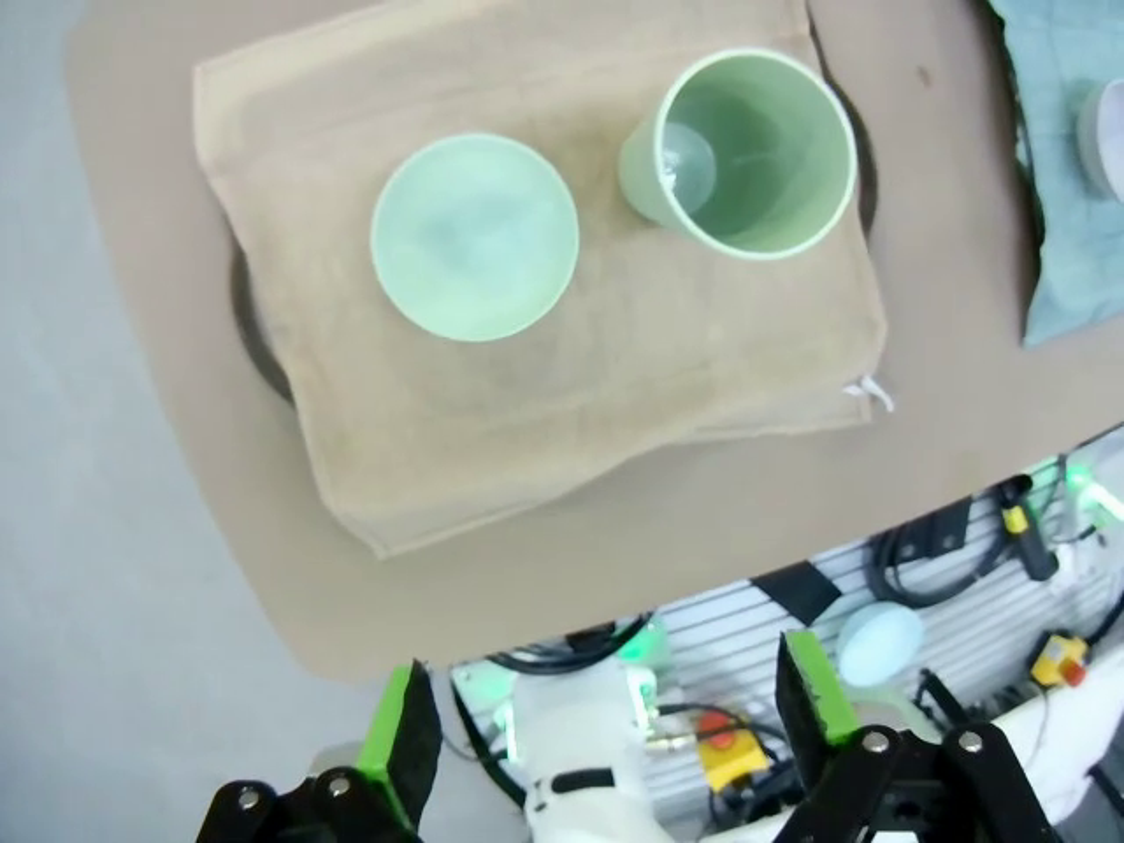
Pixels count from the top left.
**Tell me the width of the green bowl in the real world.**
approximately 4.9 inches

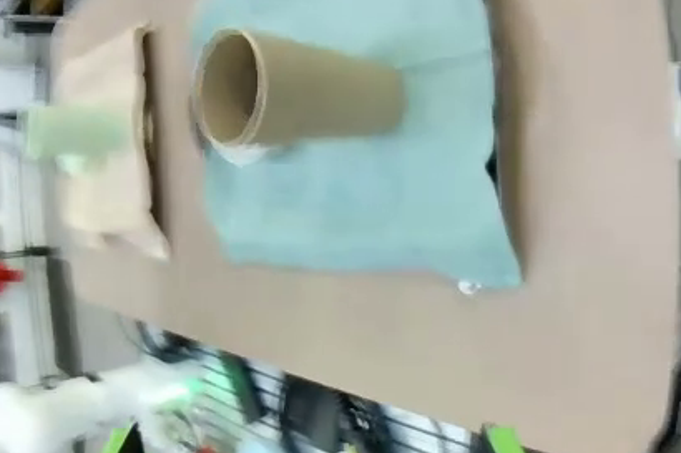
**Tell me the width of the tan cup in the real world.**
approximately 2.8 inches

